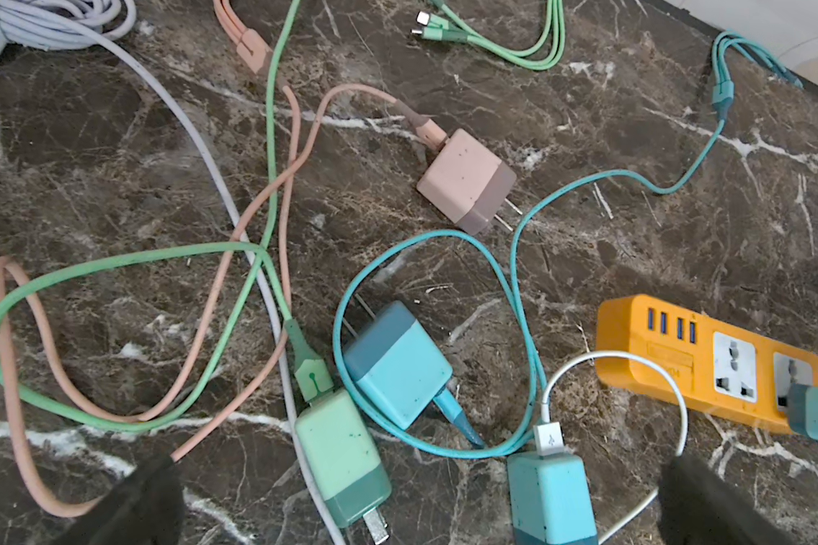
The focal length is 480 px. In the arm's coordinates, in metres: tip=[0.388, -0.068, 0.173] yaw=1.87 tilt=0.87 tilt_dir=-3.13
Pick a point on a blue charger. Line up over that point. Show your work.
Blue charger: pixel (395, 361)
Where the gripper would land: (321, 446)
Gap right in the image ≈ 0.036 m
Gap up in the image ≈ 0.034 m
Image right, in the arm's axes = (cos(yaw), sin(yaw)) = (cos(1.87), sin(1.87)) = (-0.295, 0.956)
Image up, in the arm's axes = (-sin(yaw), cos(yaw)) = (-0.956, -0.295)
Move = gap right × image right + gap up × image up = 0.036 × (-0.295, 0.956) + 0.034 × (-0.956, -0.295) = (-0.043, 0.024) m
New position = tip + move = (0.388, -0.068) + (-0.043, 0.024) = (0.345, -0.044) m
Length of the move = √((-0.043)² + 0.024²) = 0.049 m
Lined up before moving (within 0.02 m)? 0.049 ≥ 0.02, so no
